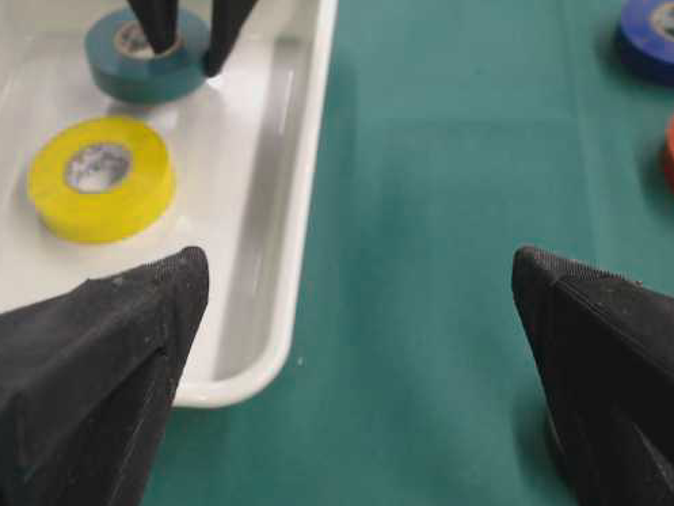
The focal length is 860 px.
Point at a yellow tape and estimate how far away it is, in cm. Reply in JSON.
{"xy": [99, 183], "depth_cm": 46.6}
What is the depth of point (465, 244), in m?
0.45
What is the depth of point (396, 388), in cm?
40.5
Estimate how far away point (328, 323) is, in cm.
42.8
